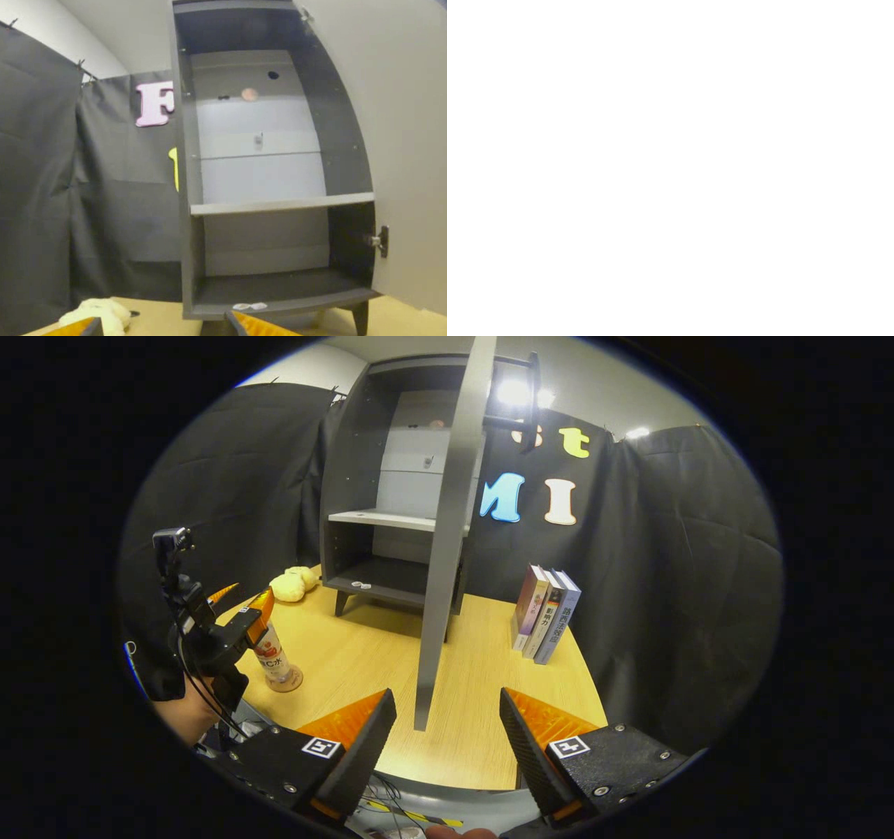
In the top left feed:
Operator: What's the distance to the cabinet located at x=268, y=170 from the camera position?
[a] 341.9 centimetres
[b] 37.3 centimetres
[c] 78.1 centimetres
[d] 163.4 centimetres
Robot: [c] 78.1 centimetres
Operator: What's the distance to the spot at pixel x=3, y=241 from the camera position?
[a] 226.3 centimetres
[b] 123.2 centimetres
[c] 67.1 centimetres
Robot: [c] 67.1 centimetres
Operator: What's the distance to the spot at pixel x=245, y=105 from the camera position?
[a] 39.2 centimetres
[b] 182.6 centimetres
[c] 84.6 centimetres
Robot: [c] 84.6 centimetres
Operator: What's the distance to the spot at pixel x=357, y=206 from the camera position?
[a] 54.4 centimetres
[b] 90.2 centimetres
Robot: [a] 54.4 centimetres
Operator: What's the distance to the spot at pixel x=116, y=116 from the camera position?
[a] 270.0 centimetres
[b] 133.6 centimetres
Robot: [b] 133.6 centimetres
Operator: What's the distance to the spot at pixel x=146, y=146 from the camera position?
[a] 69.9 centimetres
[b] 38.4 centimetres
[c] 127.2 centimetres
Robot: [c] 127.2 centimetres
